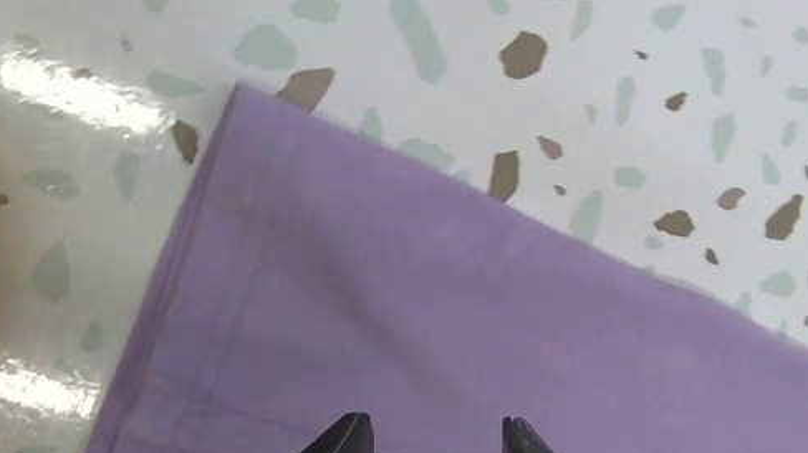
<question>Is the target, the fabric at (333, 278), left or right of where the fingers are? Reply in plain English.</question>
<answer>For alignment with the fabric at (333, 278), the direction of travel is left.</answer>
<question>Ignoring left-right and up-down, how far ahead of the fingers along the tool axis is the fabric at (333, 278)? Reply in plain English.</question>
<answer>The forward distance from the fingertips along the tool axis to the fabric at (333, 278) is 7.3 centimeters.</answer>
